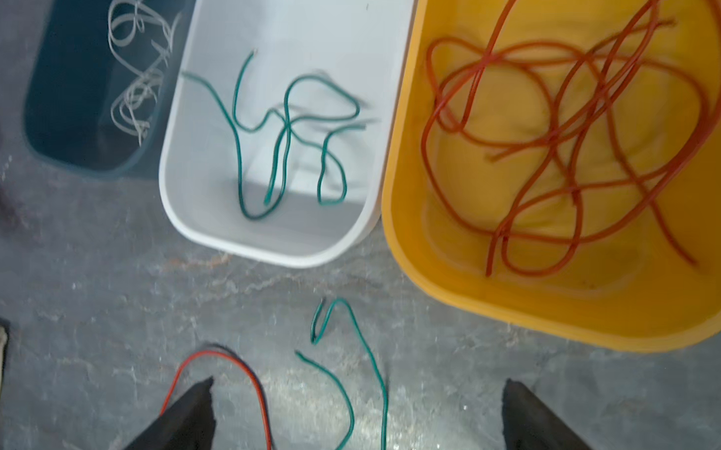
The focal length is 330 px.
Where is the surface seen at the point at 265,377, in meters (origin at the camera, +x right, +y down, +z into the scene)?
(-0.076, 0.113, 0.270)

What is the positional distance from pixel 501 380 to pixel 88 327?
0.378 metres

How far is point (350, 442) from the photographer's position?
0.808 feet

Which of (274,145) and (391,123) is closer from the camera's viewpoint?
(391,123)

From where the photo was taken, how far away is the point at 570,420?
8.22 inches

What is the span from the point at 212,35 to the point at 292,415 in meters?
0.281

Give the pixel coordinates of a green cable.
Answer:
(384, 388)

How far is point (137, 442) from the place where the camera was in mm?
71

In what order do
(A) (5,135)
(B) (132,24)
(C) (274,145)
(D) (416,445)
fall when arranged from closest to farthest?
(D) (416,445) → (C) (274,145) → (B) (132,24) → (A) (5,135)

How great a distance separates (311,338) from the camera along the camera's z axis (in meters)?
0.261

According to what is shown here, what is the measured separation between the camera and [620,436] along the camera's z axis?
0.660 ft

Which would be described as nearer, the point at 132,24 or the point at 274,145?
the point at 274,145

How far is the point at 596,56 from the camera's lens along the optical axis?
0.684 feet

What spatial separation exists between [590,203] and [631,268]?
1.63 inches

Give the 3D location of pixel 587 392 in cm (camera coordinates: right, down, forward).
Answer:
(13.7, 9.5, 20.7)

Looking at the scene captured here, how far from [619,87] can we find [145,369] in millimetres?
420

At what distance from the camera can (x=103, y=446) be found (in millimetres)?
313

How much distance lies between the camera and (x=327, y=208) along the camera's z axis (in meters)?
0.263
